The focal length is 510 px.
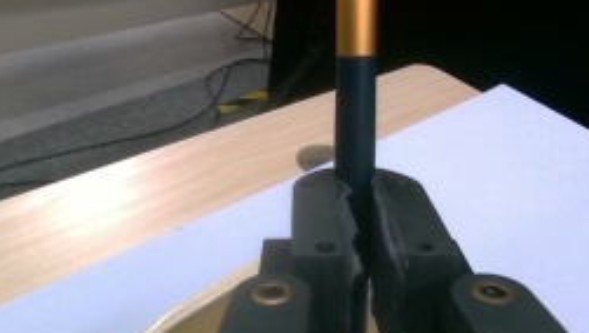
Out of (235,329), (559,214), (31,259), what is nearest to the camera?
(235,329)

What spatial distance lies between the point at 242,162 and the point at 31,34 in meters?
1.098

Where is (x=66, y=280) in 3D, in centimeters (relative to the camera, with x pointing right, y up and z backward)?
(-12.2, -6.1, -27.2)

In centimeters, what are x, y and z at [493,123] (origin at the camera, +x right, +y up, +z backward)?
(18.8, 4.1, -47.7)

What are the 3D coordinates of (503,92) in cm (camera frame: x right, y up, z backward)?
(21.9, 7.7, -53.0)

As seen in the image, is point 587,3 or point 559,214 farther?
point 587,3

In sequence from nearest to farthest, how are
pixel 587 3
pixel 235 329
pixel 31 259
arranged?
pixel 235 329 → pixel 31 259 → pixel 587 3

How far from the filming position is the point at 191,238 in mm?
309

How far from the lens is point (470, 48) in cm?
111.1

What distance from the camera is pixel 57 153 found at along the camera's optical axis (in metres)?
1.371

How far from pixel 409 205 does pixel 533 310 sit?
0.030 metres

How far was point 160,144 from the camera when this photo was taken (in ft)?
4.809

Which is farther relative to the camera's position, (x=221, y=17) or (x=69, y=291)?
(x=221, y=17)

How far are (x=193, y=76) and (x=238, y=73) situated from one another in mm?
160

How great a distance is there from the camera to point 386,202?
0.303 feet

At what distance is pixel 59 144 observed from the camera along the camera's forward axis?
139.9 cm

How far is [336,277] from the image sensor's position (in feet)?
0.248

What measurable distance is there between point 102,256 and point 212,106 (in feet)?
4.520

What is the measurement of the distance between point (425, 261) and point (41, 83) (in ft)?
5.497

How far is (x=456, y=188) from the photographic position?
0.388 m

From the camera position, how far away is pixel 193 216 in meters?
0.353

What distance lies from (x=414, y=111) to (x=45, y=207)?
1.116 feet

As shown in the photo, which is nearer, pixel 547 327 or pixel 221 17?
pixel 547 327
